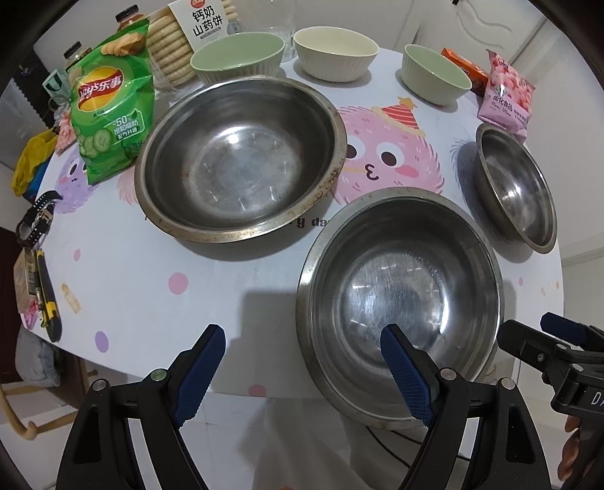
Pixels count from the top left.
(1) depth from camera for point column 329, row 244
Use a full sentence.
Solution: Measured from the camera, point column 329, row 244 is 152 millimeters away.
(2) Which is nearer to us in this shot, point column 432, row 297 or point column 178, row 212? Use a full sentence.
Solution: Point column 432, row 297 and point column 178, row 212 differ in depth, and the closer of them is point column 178, row 212.
(3) Looking at this photo, what's the depth of point column 256, row 362? Use a full sentence.
Solution: The estimated depth of point column 256, row 362 from the camera is 185 millimeters.
(4) Range to point column 158, row 273? Use a full sentence.
Solution: The estimated depth of point column 158, row 273 from the camera is 193 millimeters.
(5) How far away does point column 108, row 310 sit from the point where this was shot? Use a full sentence.
Solution: From where the picture was taken, point column 108, row 310 is about 182 millimeters away.
(6) Would you say point column 214, row 347 lies more than 140 millimeters from where the camera is? Reply YES or NO.
Solution: NO
